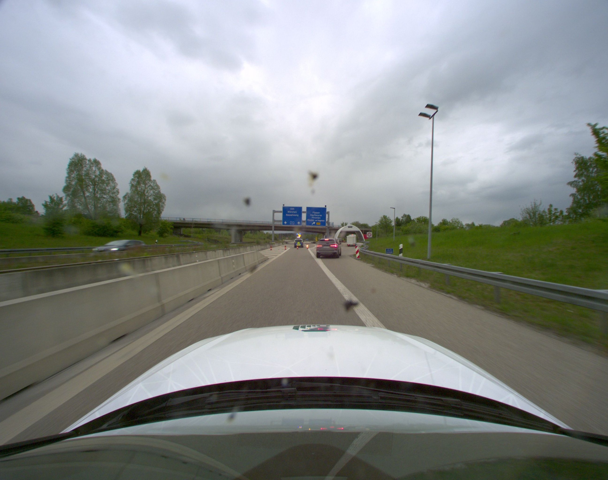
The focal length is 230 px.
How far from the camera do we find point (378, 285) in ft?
24.5

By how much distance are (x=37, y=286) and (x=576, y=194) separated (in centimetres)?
5118

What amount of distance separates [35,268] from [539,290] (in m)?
11.5

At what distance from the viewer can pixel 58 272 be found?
20.9 feet

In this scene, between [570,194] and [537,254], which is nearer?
[537,254]

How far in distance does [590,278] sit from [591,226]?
429 inches

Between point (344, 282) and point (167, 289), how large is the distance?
17.8 ft

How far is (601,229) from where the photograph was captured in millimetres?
12615

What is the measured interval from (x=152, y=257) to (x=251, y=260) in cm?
481

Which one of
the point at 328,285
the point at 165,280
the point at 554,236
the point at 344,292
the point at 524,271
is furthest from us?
the point at 554,236

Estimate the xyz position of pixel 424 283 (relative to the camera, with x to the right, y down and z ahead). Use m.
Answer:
(4.13, 1.56, 8.09)

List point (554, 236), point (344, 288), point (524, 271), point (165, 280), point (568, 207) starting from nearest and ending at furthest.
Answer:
point (165, 280), point (344, 288), point (524, 271), point (554, 236), point (568, 207)

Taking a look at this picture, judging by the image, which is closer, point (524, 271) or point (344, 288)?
point (344, 288)

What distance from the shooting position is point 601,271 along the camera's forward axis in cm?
748

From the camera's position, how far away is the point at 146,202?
46.4 metres

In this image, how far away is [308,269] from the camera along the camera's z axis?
39.6 feet

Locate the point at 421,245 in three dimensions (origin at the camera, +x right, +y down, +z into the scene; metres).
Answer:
(11.96, 0.72, 23.97)

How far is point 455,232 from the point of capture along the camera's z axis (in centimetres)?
2885

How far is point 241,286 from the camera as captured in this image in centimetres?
762

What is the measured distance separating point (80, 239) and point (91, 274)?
34497 mm

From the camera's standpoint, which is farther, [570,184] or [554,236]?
[570,184]

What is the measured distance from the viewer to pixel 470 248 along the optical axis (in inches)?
673

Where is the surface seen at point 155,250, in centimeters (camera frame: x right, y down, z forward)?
(-771, 59, 1152)
